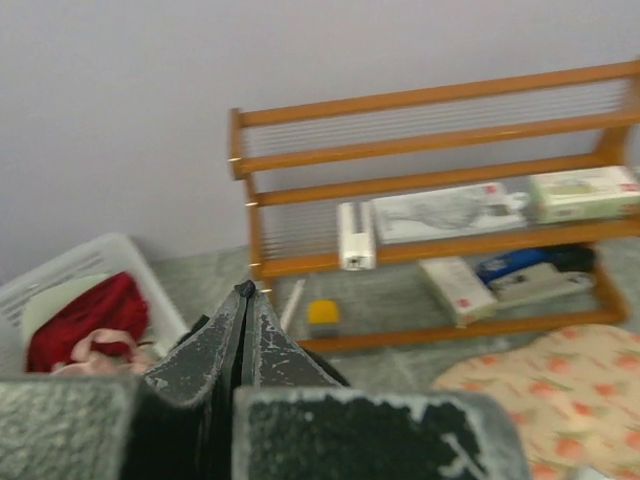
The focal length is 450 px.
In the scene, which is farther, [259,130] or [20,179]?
[20,179]

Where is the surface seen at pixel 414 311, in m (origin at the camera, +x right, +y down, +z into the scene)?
(0.138, 0.107, 0.691)

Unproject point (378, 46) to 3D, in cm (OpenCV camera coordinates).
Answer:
(7.3, -24.7, 59.0)

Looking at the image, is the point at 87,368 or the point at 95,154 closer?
the point at 87,368

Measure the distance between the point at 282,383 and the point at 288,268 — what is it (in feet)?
1.585

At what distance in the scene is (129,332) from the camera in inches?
24.97

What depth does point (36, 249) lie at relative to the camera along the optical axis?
2.310 ft

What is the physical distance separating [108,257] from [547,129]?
621mm

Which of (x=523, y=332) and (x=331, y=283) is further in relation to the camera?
(x=331, y=283)

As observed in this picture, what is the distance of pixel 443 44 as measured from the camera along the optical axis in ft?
1.999

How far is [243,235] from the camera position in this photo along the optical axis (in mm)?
781

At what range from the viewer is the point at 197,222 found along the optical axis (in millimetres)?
737

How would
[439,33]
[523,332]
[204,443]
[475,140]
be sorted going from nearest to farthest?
[204,443] → [475,140] → [439,33] → [523,332]

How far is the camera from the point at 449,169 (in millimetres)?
698

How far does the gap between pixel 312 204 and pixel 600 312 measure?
0.417 meters

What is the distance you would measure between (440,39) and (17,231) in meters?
0.684

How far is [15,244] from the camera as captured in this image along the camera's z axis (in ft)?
2.257

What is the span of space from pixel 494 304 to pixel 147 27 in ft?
1.853

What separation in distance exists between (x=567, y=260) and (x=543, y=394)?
19.3cm

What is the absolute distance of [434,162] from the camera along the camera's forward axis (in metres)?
0.703

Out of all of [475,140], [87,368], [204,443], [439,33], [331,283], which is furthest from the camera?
[331,283]

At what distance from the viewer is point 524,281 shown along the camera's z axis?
25.69 inches

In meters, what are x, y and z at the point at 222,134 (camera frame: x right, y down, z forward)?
(-0.139, -0.149, 0.631)
